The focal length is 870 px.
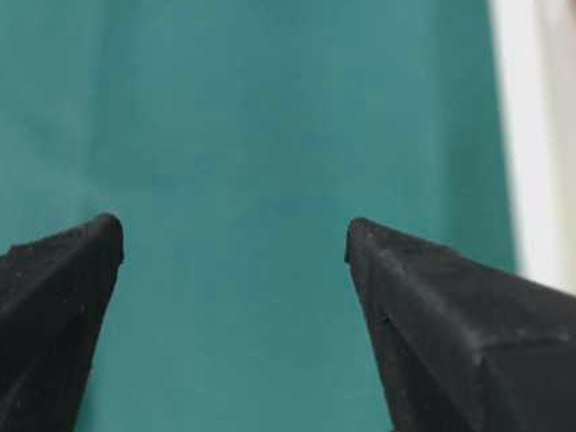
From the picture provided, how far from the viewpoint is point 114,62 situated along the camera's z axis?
0.980ft

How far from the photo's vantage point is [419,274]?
11.7cm

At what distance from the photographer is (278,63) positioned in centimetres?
29.9

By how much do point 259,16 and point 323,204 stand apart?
0.241ft

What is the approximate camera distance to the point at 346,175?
28.6 centimetres

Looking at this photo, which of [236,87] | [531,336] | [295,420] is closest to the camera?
[531,336]

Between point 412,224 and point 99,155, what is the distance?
106mm

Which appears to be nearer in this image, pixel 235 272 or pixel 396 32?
pixel 235 272

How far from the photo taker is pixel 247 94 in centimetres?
29.5

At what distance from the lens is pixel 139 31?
11.91 inches

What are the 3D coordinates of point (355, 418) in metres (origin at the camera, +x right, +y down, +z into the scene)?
(0.020, 0.061, 0.262)

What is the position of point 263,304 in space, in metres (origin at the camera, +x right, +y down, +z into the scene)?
(-0.008, 0.028, 0.273)

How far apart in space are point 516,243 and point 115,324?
13.0 cm

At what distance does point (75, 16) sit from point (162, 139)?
0.058 meters

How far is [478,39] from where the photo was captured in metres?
0.303

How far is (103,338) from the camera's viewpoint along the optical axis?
268mm

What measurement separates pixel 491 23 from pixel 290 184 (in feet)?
0.303

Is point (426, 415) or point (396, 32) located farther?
point (396, 32)

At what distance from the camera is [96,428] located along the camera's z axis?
26.0 cm

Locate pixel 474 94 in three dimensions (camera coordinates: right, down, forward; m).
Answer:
(0.063, -0.041, 0.296)

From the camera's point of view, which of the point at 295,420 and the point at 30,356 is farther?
the point at 295,420

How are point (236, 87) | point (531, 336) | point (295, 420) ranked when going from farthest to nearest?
point (236, 87) → point (295, 420) → point (531, 336)

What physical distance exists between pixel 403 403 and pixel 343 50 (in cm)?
19.2
